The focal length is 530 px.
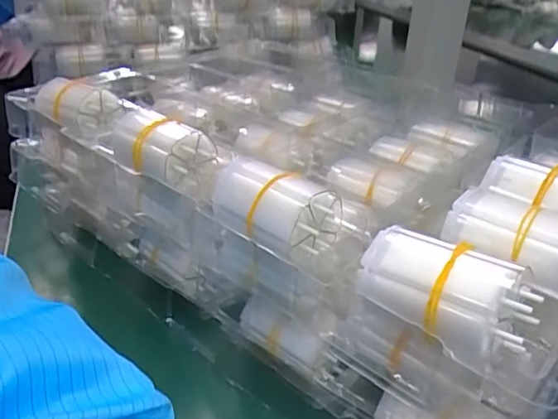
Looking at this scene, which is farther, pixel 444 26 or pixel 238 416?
pixel 444 26

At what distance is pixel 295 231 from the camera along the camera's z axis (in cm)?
24.3

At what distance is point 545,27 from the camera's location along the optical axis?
61.80 inches

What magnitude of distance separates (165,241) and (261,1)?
45.5cm

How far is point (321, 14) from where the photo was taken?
2.247 ft

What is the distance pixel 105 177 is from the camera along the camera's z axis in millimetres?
374

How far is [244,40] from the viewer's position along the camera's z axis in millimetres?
697

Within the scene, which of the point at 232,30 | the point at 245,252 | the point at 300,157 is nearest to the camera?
the point at 245,252

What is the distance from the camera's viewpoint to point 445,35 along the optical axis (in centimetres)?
51.4

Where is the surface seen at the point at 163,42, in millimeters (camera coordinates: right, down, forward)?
(-141, -203, 642)

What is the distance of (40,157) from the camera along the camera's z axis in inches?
15.43

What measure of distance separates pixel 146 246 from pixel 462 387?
0.734 ft

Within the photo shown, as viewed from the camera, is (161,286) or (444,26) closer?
(161,286)

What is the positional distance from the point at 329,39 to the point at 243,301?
48.8 centimetres

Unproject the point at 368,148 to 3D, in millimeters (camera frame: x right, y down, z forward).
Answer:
(70, -47, 409)

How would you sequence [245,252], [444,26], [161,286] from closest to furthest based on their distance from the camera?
[245,252] → [161,286] → [444,26]

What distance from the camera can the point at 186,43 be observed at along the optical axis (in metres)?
0.67

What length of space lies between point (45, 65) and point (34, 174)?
0.28 metres

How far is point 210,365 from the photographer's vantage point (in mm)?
307

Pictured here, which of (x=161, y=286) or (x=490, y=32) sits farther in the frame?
(x=490, y=32)

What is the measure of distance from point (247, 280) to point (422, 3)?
356 millimetres

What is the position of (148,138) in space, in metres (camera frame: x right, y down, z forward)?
(-0.076, -0.041, 0.307)

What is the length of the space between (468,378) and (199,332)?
6.47 inches
